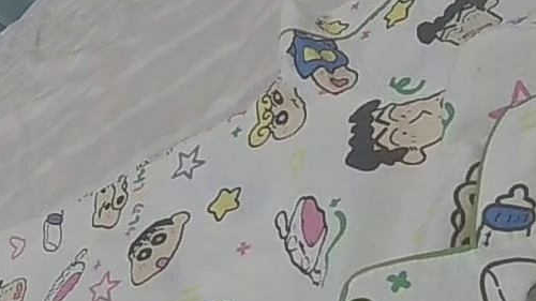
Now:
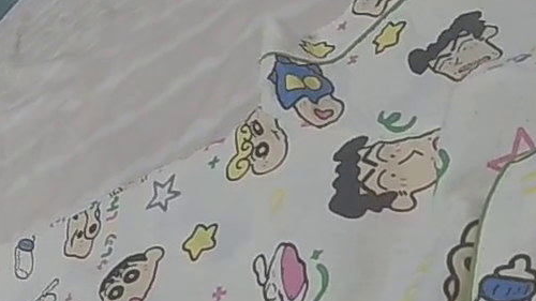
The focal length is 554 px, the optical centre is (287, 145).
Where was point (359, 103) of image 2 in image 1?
[372, 72]
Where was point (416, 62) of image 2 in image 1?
[424, 33]
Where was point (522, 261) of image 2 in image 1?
[520, 191]
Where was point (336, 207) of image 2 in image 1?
[351, 162]
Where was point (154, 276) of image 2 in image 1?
[181, 238]
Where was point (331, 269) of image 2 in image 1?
[348, 214]
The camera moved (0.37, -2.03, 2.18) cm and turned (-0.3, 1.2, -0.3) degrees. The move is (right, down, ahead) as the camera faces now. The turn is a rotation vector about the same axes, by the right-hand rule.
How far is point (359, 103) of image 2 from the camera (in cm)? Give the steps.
Match in image 1: (372, 72)
Lens distortion: small
Without the rotation = (372, 72) rotated by (0.3, -1.2, 0.3) degrees = (361, 70)
Parallax in y = 70 - 103 = -33 px
Pixels from centre = 70 - 145 = -75 px
Depth = (focal length * move down - pixels from centre * move ahead) / parallax = (554 * (-2.03) - (-75) * 2.18) / (-33) = (-1124.62 - (-163.5)) / (-33) = -961.12 / (-33) = 29.1 cm
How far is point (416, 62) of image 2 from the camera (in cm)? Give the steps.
Match in image 1: (424, 33)
Lens distortion: small
Without the rotation = (424, 33) rotated by (0.3, -1.2, 0.3) degrees = (412, 31)
Parallax in y = 31 - 62 = -31 px
Pixels from centre = 31 - 145 = -114 px
Depth = (focal length * move down - pixels from centre * move ahead) / parallax = (554 * (-2.03) - (-114) * 2.18) / (-31) = (-1124.62 - (-248.52)) / (-31) = -876.1 / (-31) = 28.3 cm
